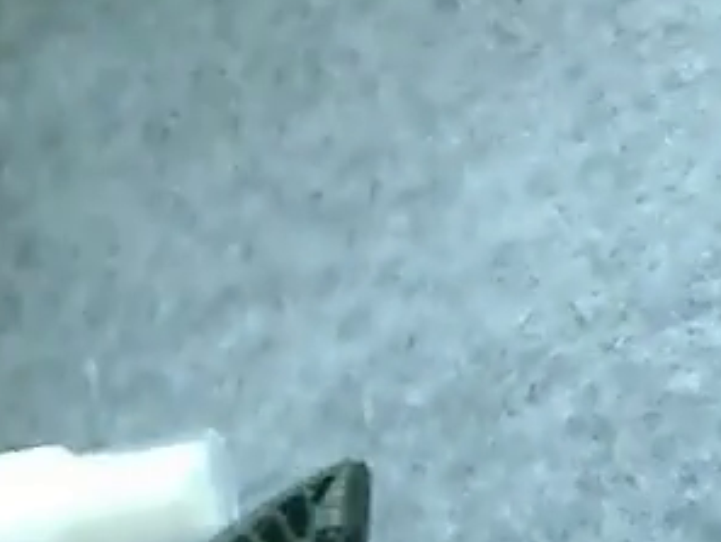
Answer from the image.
| the spot at column 598, row 426 range from camera (cm) | 19.8 |
| dist the spot at column 251, row 47 to the spot at column 598, row 426 (cm) | 13.2 |
| depth at the spot at column 671, row 487 (cm) | 18.8 |
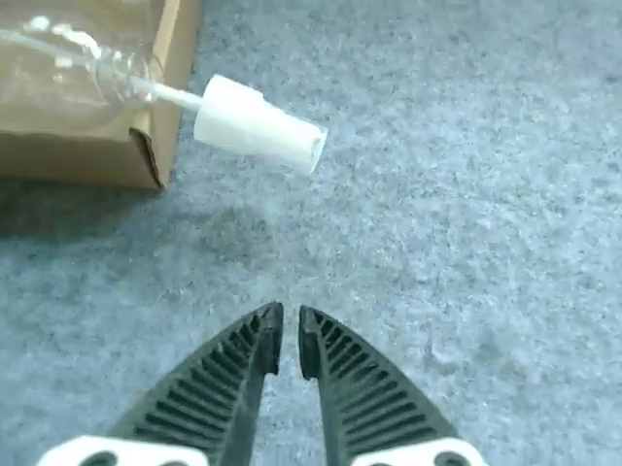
| the spot at column 389, row 54 range from camera (cm) | 22.6 |
| dist the spot at column 535, row 306 to the spot at column 486, row 109 (cm) | 10.0 |
| depth at the spot at column 486, row 109 (cm) | 21.8 |
